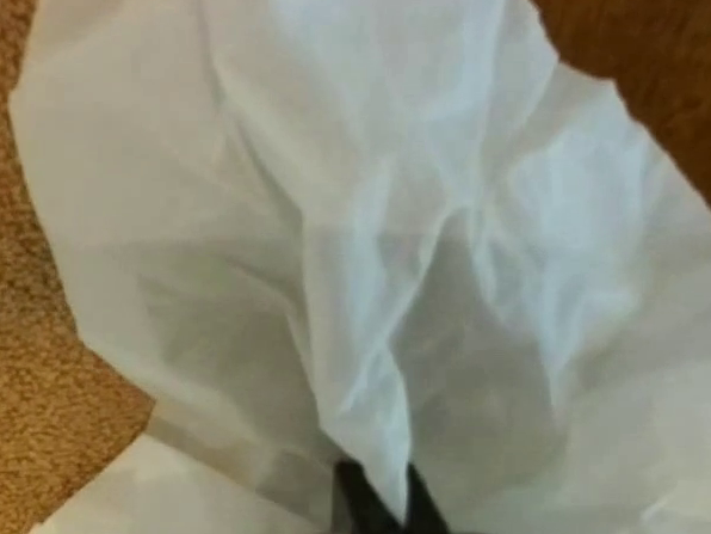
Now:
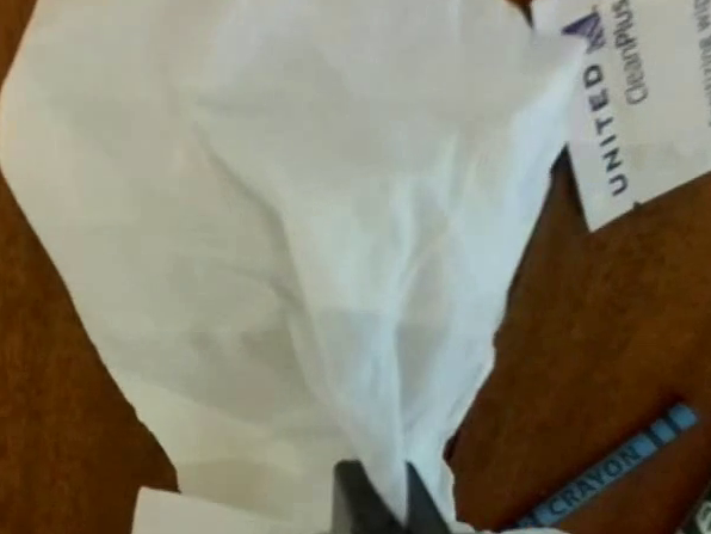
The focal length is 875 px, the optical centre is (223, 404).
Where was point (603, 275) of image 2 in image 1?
out of view
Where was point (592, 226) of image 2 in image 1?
out of view
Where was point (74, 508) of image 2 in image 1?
out of view
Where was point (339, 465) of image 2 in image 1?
moved
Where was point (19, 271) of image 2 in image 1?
hidden
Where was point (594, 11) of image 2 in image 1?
out of view
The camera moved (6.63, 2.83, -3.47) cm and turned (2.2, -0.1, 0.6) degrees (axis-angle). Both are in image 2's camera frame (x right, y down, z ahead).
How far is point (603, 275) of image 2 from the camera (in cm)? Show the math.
Same point in image 1: out of view, so can't triangulate
Depth by eye ≈ 24.8 cm
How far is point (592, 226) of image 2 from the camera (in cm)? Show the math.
Same point in image 1: out of view, so can't triangulate
Depth by eye ≈ 23.5 cm
